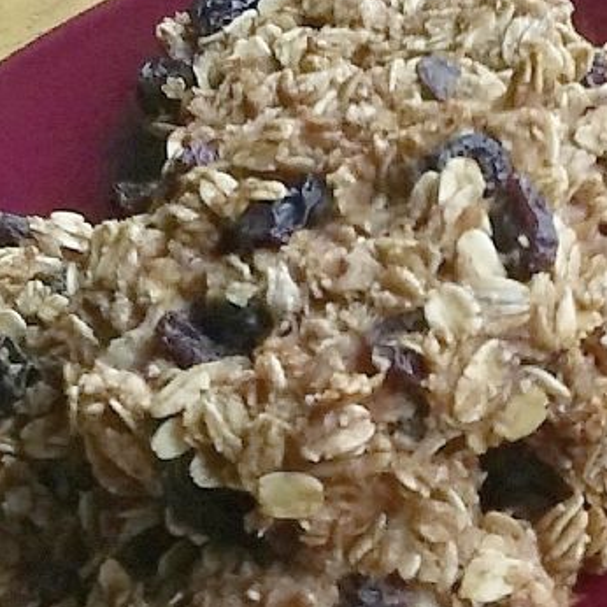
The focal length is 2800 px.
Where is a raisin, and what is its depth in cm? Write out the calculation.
Pixel: (213, 330)
Edges: (157, 342), (272, 320)
Size in the image = √((272 - 157)² + (342 - 320)²) = 117 px
Actual size ≈ 1.5 cm
Depth = focal length × actual size / size in the image = 2800 × 1.5 / 117 = 35.9 cm
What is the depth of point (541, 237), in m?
0.353
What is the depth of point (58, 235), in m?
0.398
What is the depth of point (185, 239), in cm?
36.5
